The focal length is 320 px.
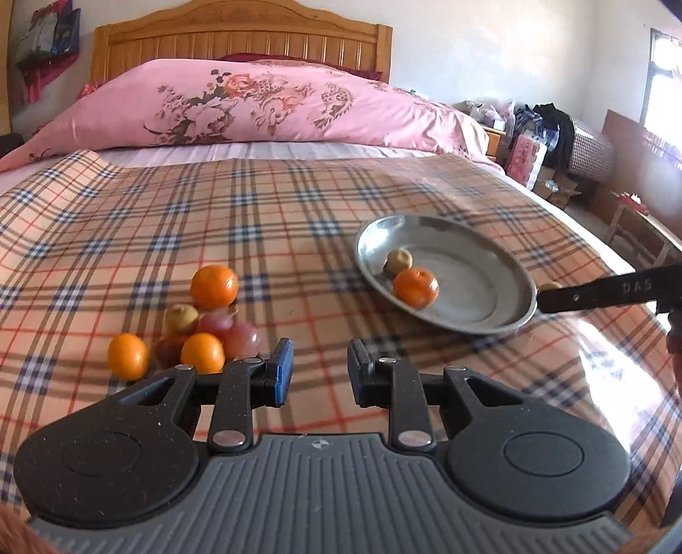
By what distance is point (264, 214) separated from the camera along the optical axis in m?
0.412

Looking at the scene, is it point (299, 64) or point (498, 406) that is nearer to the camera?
point (498, 406)

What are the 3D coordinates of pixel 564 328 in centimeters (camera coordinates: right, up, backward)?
(24.5, -6.0, -25.3)

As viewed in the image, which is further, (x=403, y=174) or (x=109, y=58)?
(x=109, y=58)

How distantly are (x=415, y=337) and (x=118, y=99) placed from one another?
87.4cm

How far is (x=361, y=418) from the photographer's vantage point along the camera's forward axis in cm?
19.0

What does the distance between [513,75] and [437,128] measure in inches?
78.38

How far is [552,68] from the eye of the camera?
1.995m

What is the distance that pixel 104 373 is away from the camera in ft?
0.641

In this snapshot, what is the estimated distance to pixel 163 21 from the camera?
128.7cm

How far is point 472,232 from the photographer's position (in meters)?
0.388

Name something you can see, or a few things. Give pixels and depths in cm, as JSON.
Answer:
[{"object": "wooden headboard", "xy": [242, 38], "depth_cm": 150.1}, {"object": "pink floral quilt", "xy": [277, 102], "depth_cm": 76.4}]

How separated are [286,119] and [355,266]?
1.960 feet

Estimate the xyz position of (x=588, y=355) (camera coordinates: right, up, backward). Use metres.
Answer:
(0.247, -0.081, -0.212)

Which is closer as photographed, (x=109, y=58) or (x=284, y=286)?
(x=284, y=286)

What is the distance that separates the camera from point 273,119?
756 millimetres

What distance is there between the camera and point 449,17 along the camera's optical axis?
1.660 meters

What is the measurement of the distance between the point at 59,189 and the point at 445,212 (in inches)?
25.68
